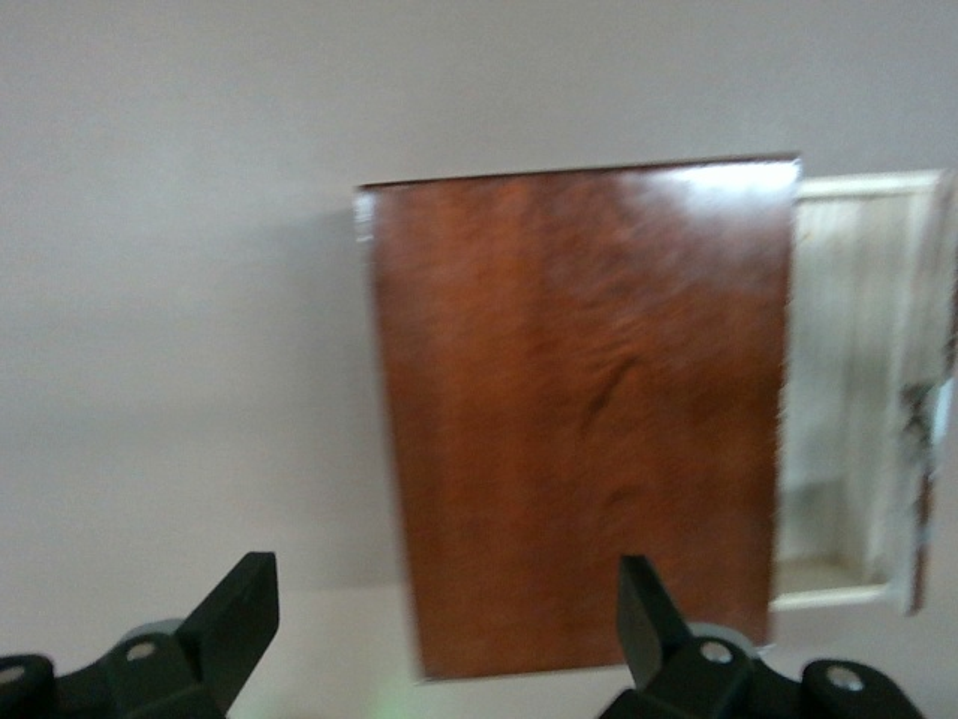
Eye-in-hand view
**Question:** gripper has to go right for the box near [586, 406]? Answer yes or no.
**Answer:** yes

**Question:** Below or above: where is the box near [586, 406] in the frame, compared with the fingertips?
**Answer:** above

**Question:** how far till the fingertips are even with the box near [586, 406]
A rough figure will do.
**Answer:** 21 cm

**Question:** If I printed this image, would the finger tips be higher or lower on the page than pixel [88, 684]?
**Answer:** higher

